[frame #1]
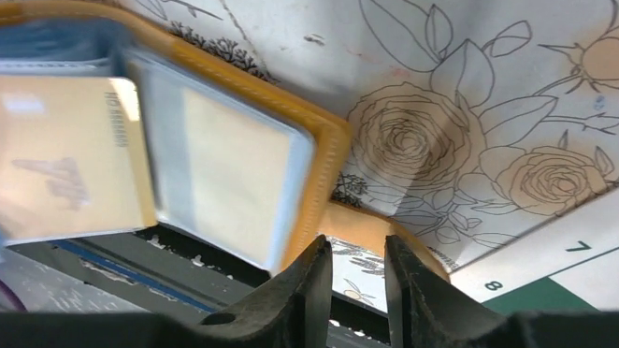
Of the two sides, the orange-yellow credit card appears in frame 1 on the left.
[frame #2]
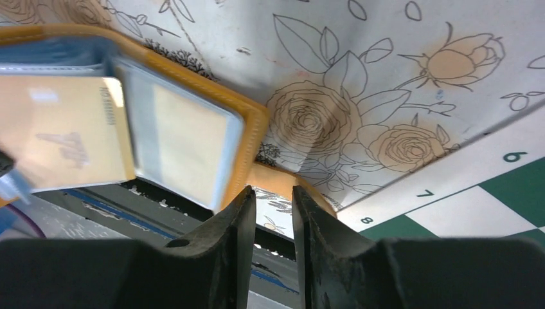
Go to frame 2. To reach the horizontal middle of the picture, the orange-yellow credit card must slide right.
